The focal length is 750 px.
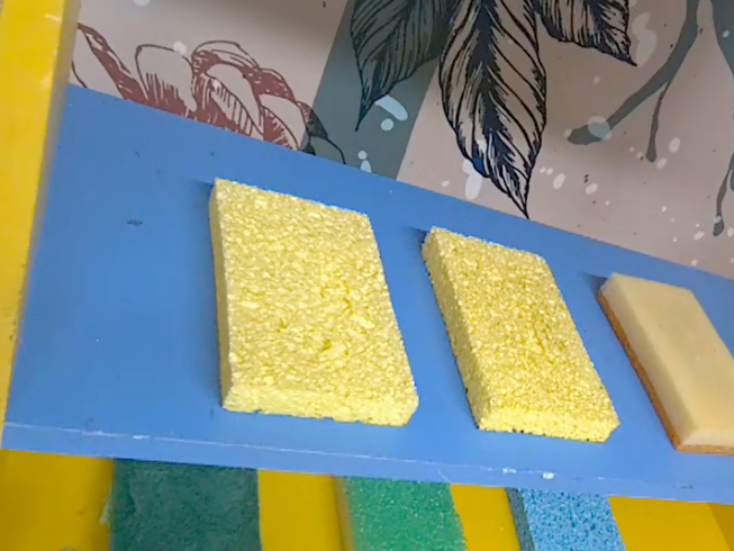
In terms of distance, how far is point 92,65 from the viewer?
0.583 meters

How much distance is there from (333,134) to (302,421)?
1.239 feet

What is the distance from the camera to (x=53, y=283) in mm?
315

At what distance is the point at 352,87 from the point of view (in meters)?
0.625

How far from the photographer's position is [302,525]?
1.406 ft

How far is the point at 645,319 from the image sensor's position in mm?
424

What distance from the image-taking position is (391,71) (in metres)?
0.622

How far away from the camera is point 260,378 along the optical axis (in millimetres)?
294

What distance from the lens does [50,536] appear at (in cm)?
38.1

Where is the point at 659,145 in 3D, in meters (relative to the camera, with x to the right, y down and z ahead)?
(0.286, -0.117, 0.708)

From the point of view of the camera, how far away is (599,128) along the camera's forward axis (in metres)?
0.686

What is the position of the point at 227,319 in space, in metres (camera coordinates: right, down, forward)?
(-0.051, 0.018, 0.313)

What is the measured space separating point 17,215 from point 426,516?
29.3cm

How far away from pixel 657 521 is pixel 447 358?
0.280 meters

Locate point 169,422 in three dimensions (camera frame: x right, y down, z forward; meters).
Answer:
(-0.067, 0.050, 0.285)

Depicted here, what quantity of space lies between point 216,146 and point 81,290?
0.127m

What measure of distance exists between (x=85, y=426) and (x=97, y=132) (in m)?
0.165
